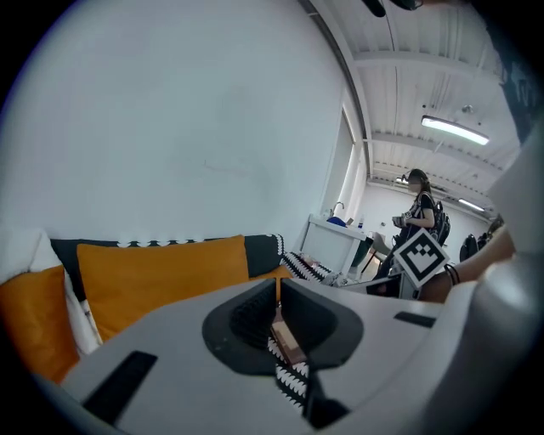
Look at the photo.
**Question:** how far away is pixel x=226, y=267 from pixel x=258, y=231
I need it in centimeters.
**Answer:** about 33.2 cm

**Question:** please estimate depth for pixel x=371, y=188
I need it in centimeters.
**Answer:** about 488.1 cm

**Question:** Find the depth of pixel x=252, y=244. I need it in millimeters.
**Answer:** about 616 mm

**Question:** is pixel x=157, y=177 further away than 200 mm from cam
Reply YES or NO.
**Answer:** YES

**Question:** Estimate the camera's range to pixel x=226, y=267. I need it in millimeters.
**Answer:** about 395 mm

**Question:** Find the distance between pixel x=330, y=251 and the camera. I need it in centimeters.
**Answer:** about 101.7 cm

